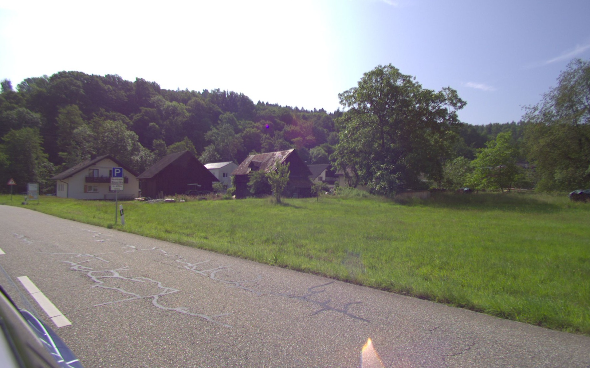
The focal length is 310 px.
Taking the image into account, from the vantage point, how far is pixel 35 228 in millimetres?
15756

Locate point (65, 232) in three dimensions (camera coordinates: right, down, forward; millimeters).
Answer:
(-10134, 2175, 13794)

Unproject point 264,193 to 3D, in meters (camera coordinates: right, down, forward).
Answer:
(-3.93, 1.54, 46.06)

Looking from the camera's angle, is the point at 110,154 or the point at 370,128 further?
the point at 110,154

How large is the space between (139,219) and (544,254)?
20.3m

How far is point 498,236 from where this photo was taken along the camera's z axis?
36.6 feet

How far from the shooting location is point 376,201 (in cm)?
3425

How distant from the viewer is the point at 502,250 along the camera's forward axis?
27.1ft

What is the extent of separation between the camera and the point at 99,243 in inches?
409

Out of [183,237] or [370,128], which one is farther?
[370,128]

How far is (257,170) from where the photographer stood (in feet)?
158

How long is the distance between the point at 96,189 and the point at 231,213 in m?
41.9

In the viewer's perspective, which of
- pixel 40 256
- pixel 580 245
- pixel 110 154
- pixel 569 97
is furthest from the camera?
pixel 110 154

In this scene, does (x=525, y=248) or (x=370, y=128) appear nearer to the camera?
(x=525, y=248)

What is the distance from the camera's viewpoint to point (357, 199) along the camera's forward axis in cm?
3726

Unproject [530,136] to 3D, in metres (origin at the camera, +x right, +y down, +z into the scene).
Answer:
(28.90, -5.41, 36.94)

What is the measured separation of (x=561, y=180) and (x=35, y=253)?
4261cm

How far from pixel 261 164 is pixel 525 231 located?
4088 cm

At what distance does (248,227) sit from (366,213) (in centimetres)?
1076

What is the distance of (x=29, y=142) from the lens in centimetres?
7352

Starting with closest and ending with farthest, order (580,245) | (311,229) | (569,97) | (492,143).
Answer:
(580,245) < (311,229) < (569,97) < (492,143)

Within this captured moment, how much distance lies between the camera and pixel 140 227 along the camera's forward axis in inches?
664

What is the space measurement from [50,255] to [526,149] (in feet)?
149
